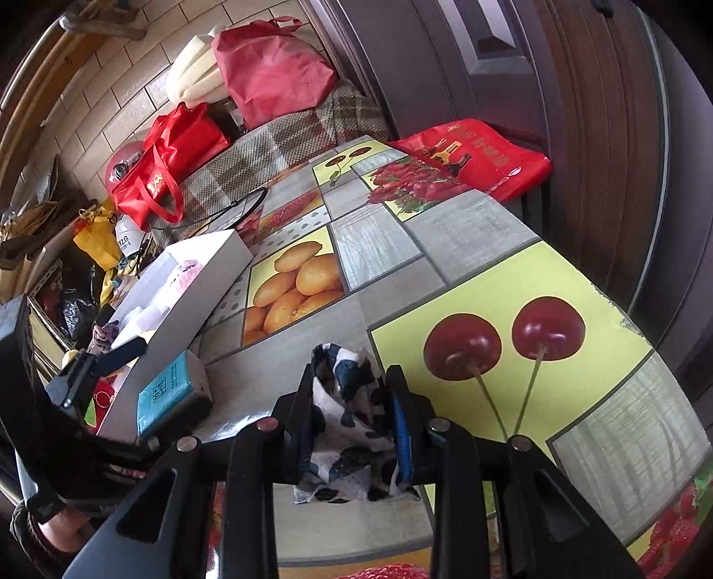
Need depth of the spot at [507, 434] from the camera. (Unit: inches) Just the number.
3.5
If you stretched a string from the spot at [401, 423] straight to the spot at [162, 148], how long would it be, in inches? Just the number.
31.9
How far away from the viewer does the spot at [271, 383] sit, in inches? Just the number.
6.6
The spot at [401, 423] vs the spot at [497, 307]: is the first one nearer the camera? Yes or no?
yes
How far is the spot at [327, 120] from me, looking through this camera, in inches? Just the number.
20.9
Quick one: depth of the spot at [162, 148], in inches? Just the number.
20.2
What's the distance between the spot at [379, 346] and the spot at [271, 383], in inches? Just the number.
3.0
